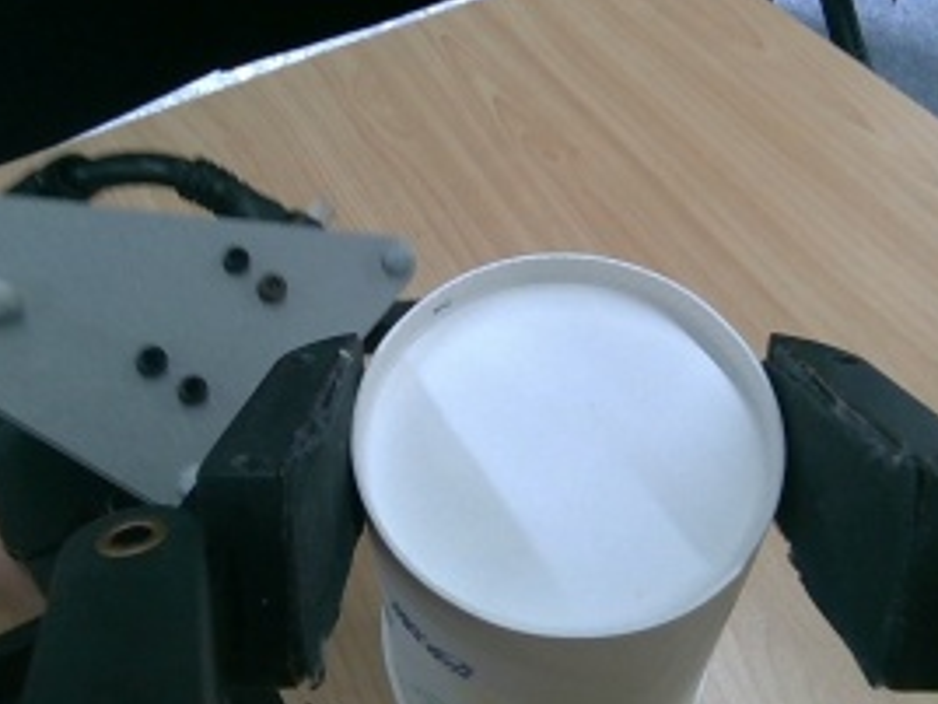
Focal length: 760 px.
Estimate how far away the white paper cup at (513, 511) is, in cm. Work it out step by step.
Actual span ~ 4.3 cm
Edge pixels: (369, 511), (771, 511)
Apparent span = 771 - 369 = 402 px
Distance from the camera = focal length * actual span / apparent span = 760 * 4.3 / 402 = 8.1 cm
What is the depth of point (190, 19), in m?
1.16
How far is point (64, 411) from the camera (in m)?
0.11
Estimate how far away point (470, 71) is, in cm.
47.4
